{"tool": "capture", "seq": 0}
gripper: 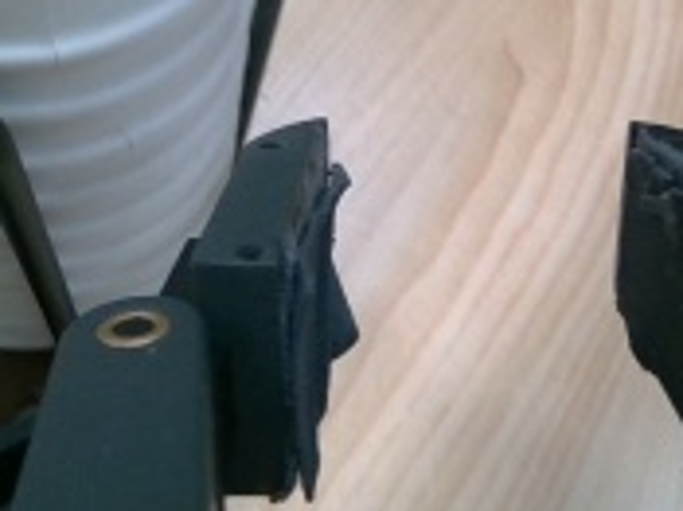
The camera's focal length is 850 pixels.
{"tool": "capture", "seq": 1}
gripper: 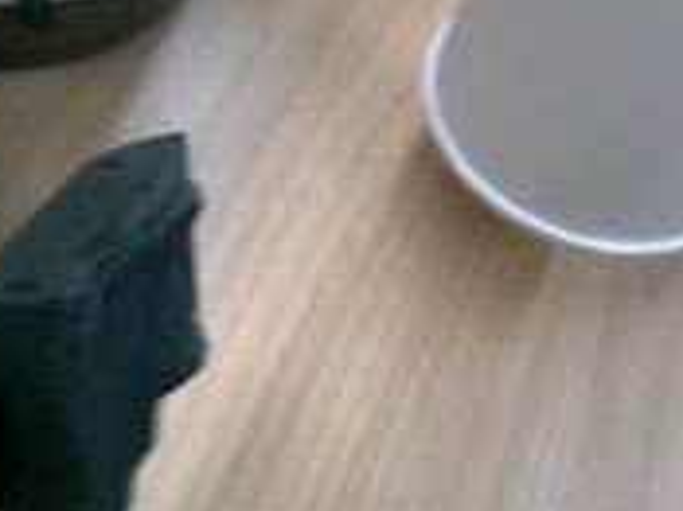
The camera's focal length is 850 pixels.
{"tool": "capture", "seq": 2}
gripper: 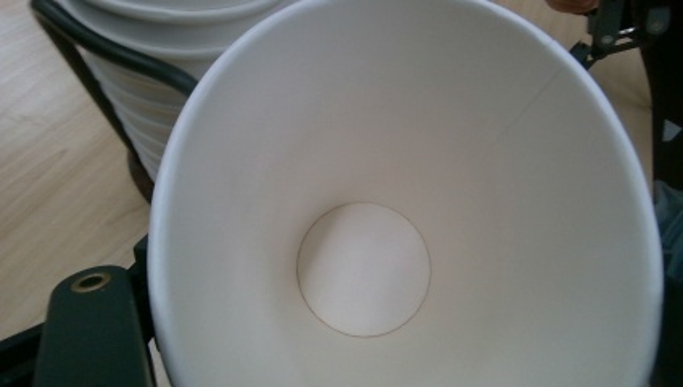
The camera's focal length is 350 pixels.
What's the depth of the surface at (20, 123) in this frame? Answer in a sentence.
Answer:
It's roughly 0.225 metres from the lens.
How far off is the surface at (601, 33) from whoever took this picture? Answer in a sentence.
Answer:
It's about 0.209 metres away.
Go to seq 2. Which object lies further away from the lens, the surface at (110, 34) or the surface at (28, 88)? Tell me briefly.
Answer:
Probably the surface at (28, 88).
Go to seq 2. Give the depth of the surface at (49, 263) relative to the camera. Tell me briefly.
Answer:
0.190 metres from the camera.
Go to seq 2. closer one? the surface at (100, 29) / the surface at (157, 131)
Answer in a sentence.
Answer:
The surface at (100, 29) is closer to the camera.
